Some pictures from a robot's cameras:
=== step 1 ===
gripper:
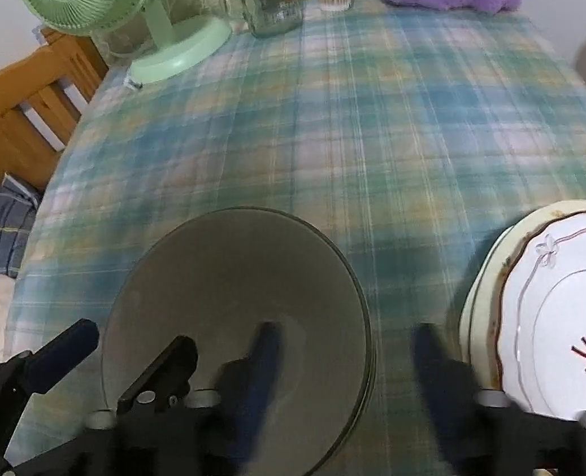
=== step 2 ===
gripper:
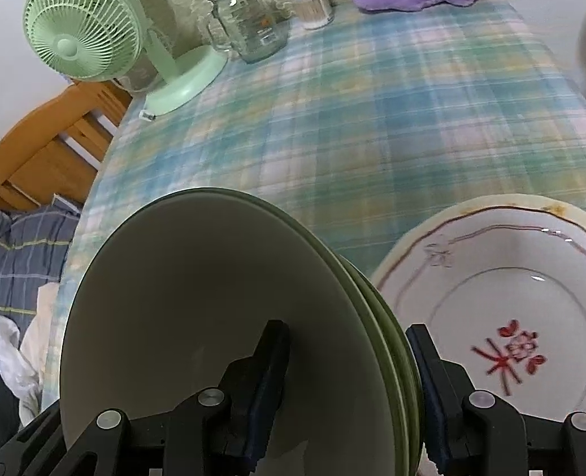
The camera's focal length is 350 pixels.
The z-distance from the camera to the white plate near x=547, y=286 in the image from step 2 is 17.8 cm.
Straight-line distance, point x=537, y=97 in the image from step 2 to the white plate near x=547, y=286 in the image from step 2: 22.1 cm.
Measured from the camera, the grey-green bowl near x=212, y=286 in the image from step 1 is 17.6 cm away.
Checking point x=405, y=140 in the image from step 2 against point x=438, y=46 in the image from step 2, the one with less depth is point x=405, y=140 in the image from step 2.
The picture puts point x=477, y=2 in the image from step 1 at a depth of 37.6 cm.
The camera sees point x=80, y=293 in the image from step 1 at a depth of 29.1 cm.
